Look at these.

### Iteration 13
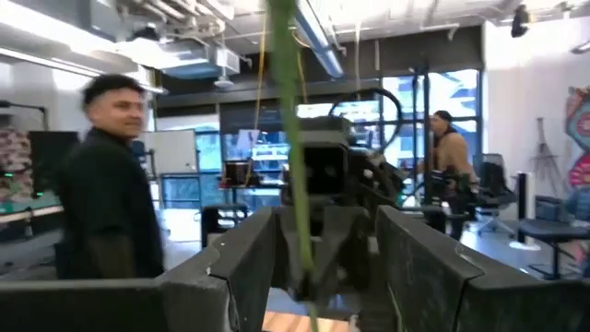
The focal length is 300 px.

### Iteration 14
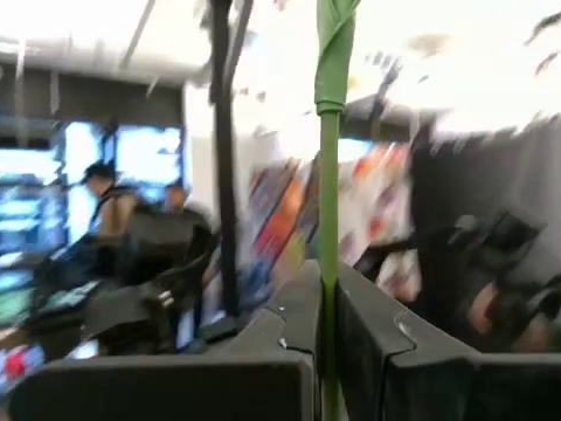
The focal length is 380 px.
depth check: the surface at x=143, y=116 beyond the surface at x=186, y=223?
yes

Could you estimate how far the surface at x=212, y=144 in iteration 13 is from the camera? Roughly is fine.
5.1 metres

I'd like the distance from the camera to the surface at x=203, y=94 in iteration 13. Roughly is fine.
5.2 metres

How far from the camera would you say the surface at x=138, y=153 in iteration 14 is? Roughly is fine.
4.5 metres

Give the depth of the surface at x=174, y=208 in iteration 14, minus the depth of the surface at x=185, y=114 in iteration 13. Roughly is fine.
-4.8 metres

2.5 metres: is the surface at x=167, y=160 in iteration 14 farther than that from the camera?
yes

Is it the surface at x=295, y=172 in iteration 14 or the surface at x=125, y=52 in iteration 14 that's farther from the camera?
the surface at x=125, y=52 in iteration 14

